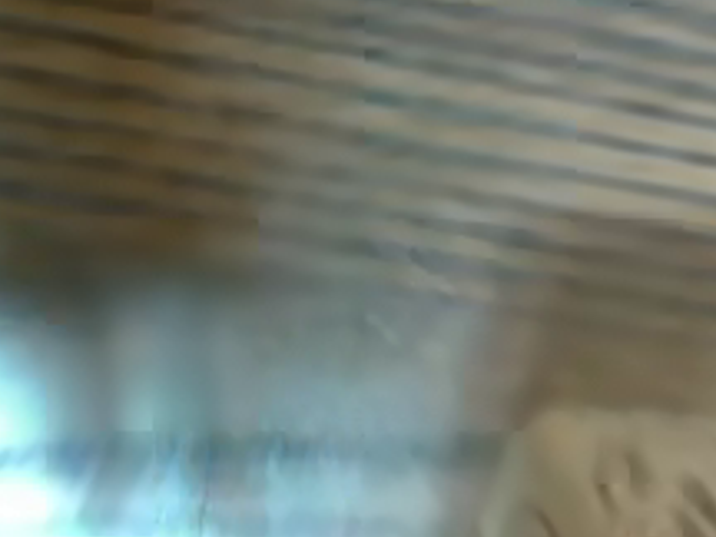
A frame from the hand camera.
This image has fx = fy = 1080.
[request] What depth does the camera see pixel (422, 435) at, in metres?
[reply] The depth is 0.108 m.
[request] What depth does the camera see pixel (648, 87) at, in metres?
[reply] The depth is 0.098 m.
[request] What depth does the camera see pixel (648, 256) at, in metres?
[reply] The depth is 0.104 m.
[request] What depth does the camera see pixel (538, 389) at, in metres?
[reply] The depth is 0.108 m.
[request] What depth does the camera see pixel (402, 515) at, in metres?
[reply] The depth is 0.111 m.
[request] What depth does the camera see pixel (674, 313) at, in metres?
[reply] The depth is 0.107 m.
